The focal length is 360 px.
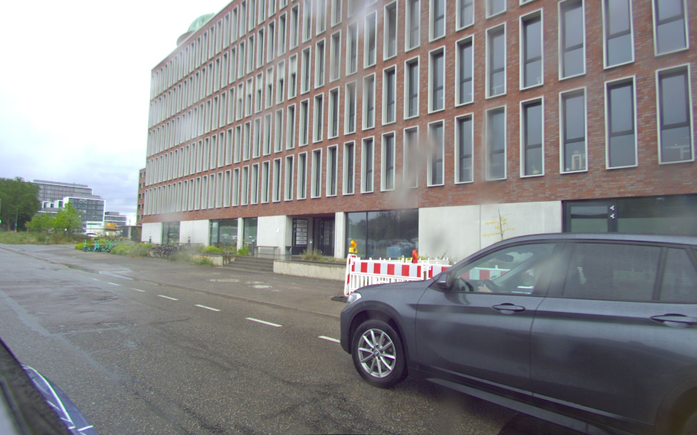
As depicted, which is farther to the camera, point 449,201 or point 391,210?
point 391,210

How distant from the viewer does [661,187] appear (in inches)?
437

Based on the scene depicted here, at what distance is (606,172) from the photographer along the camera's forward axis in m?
12.1

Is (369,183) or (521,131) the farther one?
(369,183)

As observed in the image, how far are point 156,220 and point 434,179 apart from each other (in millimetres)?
33803

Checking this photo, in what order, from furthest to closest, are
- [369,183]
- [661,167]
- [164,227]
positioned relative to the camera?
[164,227] > [369,183] > [661,167]

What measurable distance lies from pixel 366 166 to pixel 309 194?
4577 mm

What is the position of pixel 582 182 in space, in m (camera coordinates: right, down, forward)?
(8.32, -1.14, 12.57)

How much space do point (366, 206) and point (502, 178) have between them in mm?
7120

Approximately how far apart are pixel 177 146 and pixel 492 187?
32.8m

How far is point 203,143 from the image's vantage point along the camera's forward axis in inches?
1303

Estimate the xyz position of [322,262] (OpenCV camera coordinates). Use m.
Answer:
(-0.90, 1.96, 15.88)

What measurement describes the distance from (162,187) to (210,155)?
11.2 m

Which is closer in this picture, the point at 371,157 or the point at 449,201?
the point at 449,201

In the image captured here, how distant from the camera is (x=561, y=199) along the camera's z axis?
1300 centimetres

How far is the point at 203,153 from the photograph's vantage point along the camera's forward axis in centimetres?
3273

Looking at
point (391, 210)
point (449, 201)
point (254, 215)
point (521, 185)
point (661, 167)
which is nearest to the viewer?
point (661, 167)

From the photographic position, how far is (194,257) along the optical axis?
2229cm

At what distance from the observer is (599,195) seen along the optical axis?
40.0 ft

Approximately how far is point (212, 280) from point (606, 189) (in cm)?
1414

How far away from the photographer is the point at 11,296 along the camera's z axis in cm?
798

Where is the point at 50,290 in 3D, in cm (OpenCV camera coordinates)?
(-718, 178, 889)

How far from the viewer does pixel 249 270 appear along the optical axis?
58.8ft
